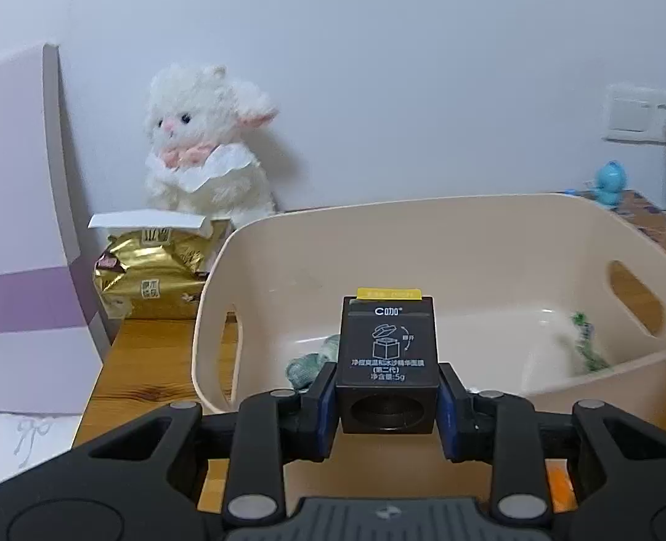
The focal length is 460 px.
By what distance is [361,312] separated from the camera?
0.153 metres

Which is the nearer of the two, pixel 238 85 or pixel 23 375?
pixel 238 85

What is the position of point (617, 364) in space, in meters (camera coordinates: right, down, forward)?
(0.223, 0.076, 0.308)

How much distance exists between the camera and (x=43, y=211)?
1.736 feet

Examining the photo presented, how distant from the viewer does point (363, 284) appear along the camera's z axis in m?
0.385

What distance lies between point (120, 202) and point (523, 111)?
602 mm

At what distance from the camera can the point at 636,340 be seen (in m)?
0.287

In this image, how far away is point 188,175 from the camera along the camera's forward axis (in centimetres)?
47.9

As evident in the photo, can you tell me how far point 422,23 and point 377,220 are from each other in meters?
0.335

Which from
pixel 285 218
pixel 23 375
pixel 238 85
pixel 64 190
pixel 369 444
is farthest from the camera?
pixel 23 375

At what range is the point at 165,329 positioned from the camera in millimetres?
441

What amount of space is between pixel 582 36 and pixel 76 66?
71.8cm

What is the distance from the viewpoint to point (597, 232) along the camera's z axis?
1.098 feet

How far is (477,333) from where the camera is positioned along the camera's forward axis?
15.38 inches

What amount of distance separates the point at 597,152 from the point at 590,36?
191 millimetres

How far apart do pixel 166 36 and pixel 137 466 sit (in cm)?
58.7

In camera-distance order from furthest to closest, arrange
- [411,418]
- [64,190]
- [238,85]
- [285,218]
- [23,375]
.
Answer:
[23,375]
[64,190]
[238,85]
[285,218]
[411,418]

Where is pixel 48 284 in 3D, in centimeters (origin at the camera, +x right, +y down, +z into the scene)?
(-40.5, 2.1, 56.3)

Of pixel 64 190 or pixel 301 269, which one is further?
pixel 64 190

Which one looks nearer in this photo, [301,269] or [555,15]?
[301,269]

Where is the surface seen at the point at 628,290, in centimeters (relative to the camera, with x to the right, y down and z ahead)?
(31.7, 2.4, 42.4)

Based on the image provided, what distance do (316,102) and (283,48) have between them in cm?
8.5

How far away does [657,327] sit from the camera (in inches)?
14.48
